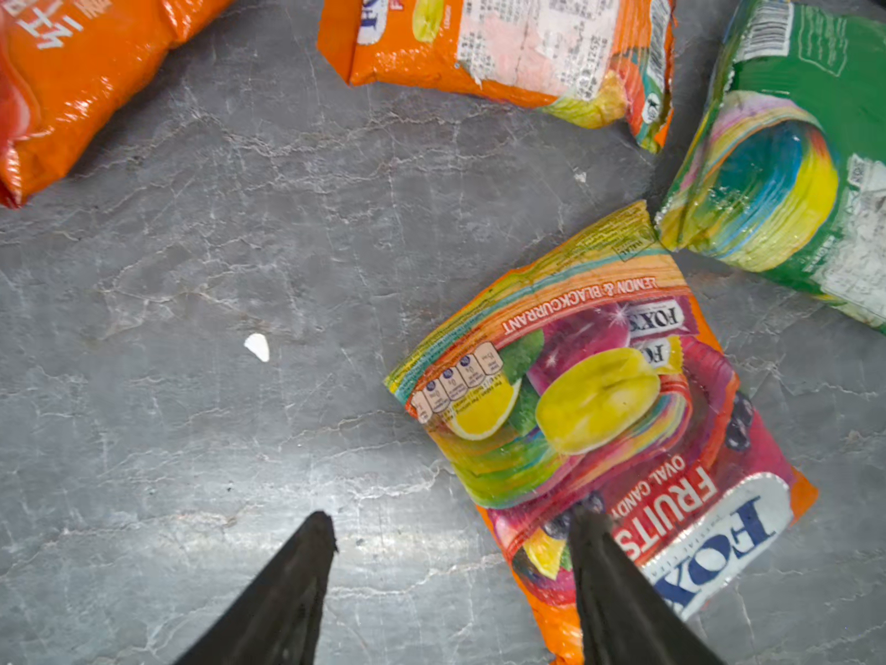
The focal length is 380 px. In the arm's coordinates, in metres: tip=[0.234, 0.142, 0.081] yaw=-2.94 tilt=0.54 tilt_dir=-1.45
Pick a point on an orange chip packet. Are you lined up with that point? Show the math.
Orange chip packet: at (18, 72)
Spot straight below the gripper: (435, 451)
Offset right in the image ≈ -0.147 m
Offset up in the image ≈ 0.134 m
Image right, in the arm's axes = (cos(yaw), sin(yaw)) = (cos(-2.94), sin(-2.94)) = (-0.980, -0.200)
Image up, in the arm's axes = (-sin(yaw), cos(yaw)) = (0.200, -0.980)
Move = offset right × image right + offset up × image up = -0.147 × (-0.980, -0.200) + 0.134 × (0.200, -0.980) = (0.171, -0.102) m
Goal = tip + move = (0.234, 0.142) + (0.171, -0.102) = (0.405, 0.040) m
Length of the move = √(0.171² + (-0.102)²) = 0.199 m
Lined up (within 0.02 m)? 0.199 ≥ 0.02, so no
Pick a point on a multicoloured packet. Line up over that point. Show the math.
Multicoloured packet: at (575, 398)
Spot straight below the gripper: (435, 451)
Offset right in the image ≈ 0.053 m
Offset up in the image ≈ 0.025 m
Image right, in the arm's axes = (cos(yaw), sin(yaw)) = (cos(-2.94), sin(-2.94)) = (-0.980, -0.200)
Image up, in the arm's axes = (-sin(yaw), cos(yaw)) = (0.200, -0.980)
Move = offset right × image right + offset up × image up = 0.053 × (-0.980, -0.200) + 0.025 × (0.200, -0.980) = (-0.047, -0.035) m
Goal = tip + move = (0.234, 0.142) + (-0.047, -0.035) = (0.187, 0.107) m
Length of the move = √((-0.047)² + (-0.035)²) = 0.059 m
Lined up before the move (within 0.02 m)? 0.059 ≥ 0.02, so no
